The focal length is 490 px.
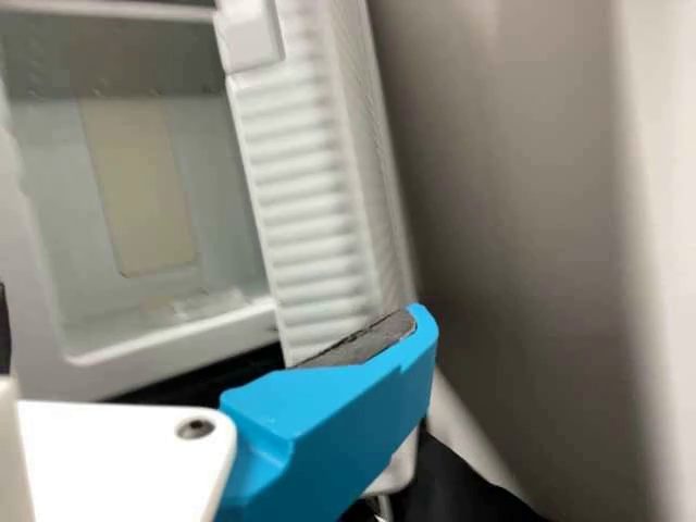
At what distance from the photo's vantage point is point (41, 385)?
36.2 cm

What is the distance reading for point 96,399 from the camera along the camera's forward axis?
1.247ft
